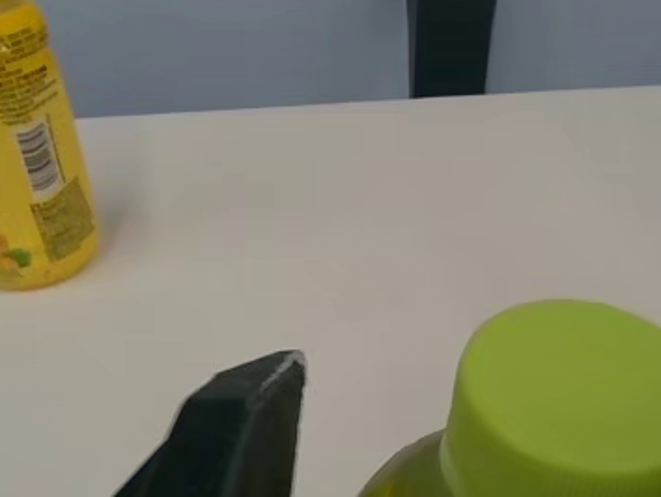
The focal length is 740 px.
Checking: how far is the surface at (x=540, y=346) from my camera right now?
Answer:
8cm
Distance of the surface at (x=21, y=118) from the lens?
Answer:
31cm
Quick sanity check: the surface at (x=8, y=163) more than 61cm out from the camera?
Answer:
No
Camera distance of the surface at (x=6, y=316)?
Answer:
33cm
